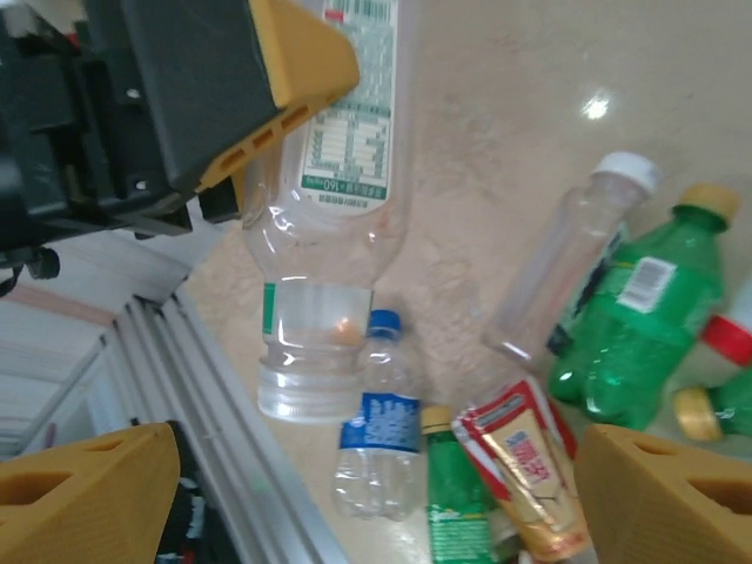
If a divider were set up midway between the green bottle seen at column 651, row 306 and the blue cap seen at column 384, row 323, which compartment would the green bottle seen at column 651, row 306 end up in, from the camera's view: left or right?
right
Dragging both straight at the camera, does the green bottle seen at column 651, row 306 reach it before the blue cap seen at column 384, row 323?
yes
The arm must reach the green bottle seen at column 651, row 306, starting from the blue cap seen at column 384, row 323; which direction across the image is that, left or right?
right
